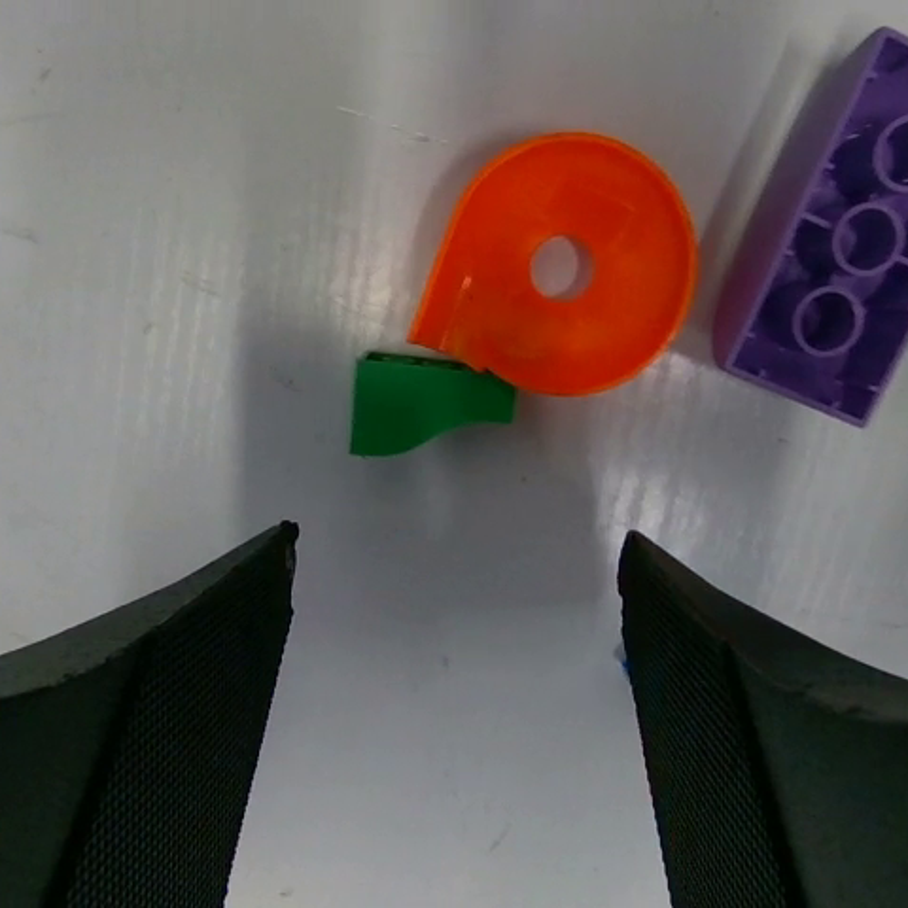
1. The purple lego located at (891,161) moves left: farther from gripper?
no
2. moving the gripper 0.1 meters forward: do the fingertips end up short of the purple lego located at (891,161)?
no
